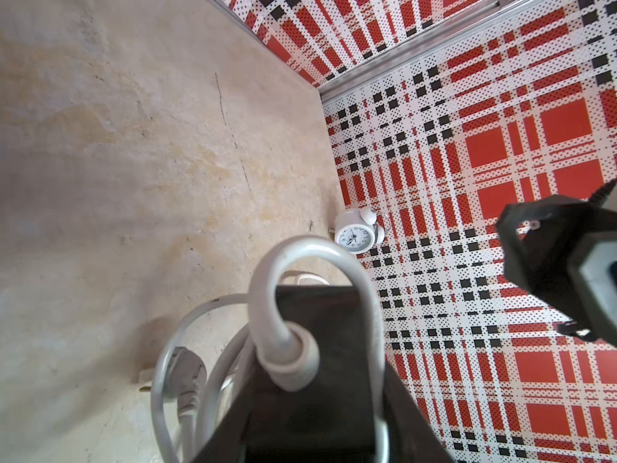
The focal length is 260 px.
| Distance (the spot at (375, 39), the strip at (321, 361)) (centimeters) | 67.5 |
| camera range to the spot at (233, 39) (centimeters) | 38.9 |
| distance from the spot at (233, 39) to the spot at (606, 435) (centimeters) | 100.2 |
| camera depth of the spot at (420, 292) (centimeters) | 66.5 |
